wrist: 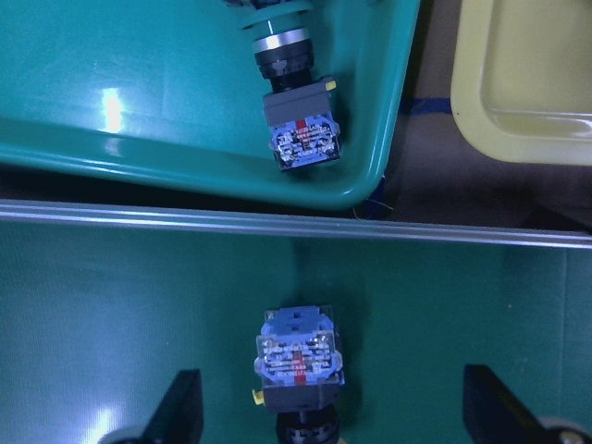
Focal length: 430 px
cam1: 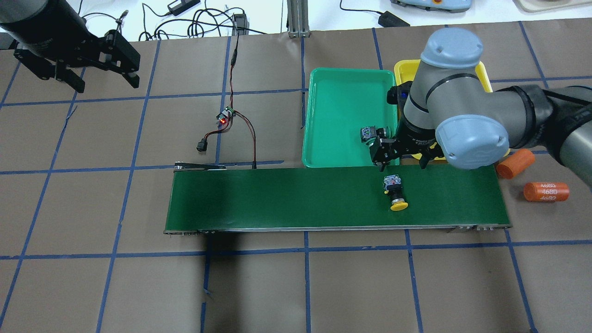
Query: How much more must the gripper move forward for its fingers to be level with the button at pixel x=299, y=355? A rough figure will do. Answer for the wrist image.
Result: 22 millimetres in the pointing direction.
